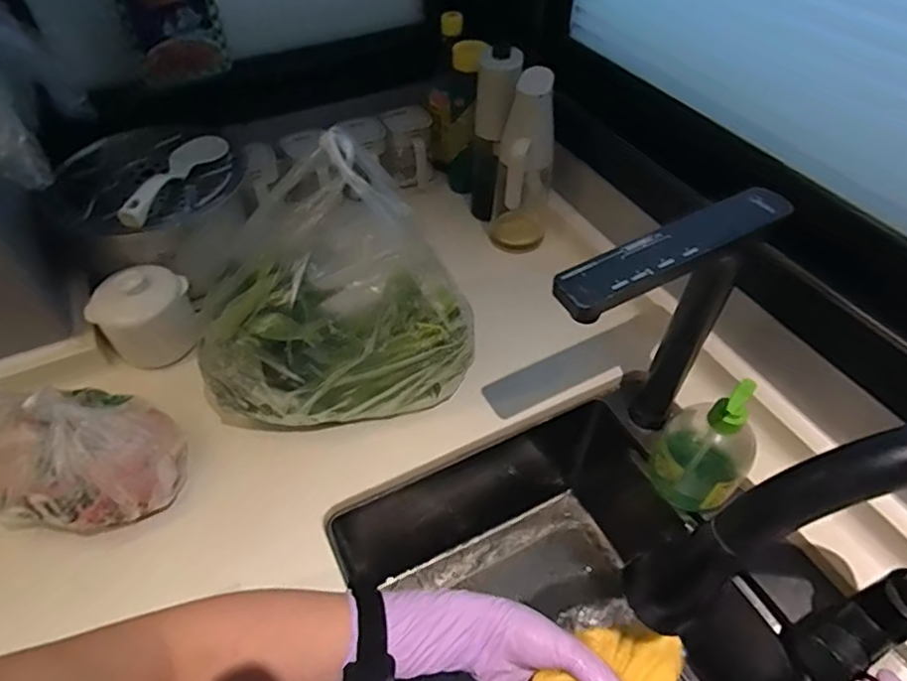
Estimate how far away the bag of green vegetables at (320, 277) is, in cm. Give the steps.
Edges: (334, 126), (332, 425)
Physical size ≈ 30.5 cm
Apparent size = √((334 − 332)² + (425 − 126)²) = 299 px
Focal length ≈ 570 px
Distance = focal length × physical size ÷ apparent size = 570 × 30.5 ÷ 299 = 58.1 cm
